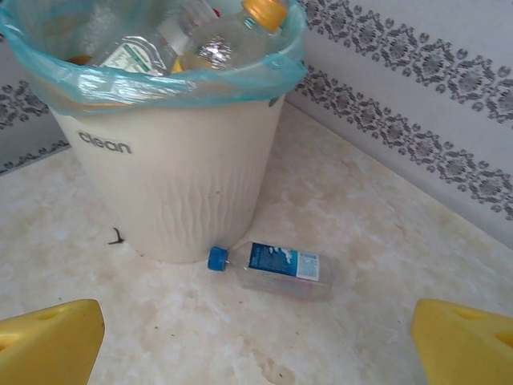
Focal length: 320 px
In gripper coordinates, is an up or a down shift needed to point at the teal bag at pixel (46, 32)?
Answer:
up
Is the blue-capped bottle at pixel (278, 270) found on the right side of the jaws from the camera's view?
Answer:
yes
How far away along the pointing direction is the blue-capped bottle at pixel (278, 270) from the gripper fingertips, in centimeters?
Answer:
around 24.6 centimeters
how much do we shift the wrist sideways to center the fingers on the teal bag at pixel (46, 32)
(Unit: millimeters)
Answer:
left: 198 millimeters
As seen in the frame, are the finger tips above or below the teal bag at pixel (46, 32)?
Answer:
below
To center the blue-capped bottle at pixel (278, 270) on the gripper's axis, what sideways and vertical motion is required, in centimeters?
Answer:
right: 2.8 centimeters, down: 18.3 centimeters
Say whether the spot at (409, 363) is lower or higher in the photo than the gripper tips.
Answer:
lower
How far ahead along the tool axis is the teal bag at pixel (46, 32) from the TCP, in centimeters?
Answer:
around 26.5 centimeters
